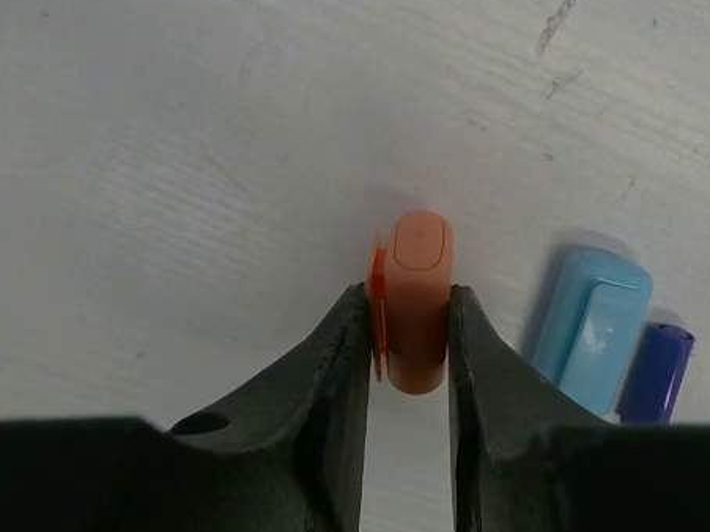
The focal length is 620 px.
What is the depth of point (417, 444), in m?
0.170
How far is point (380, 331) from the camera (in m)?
0.136
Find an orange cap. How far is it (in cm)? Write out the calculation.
Position in the image: (410, 280)
Opposite edges: (403, 390), (411, 213)
Apparent size = √((411 − 403)² + (390 − 213)²) = 177 px
True size ≈ 4.0 cm
Depth = focal length × true size / apparent size = 620 × 4.0 / 177 = 14.0 cm
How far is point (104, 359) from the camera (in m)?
0.157
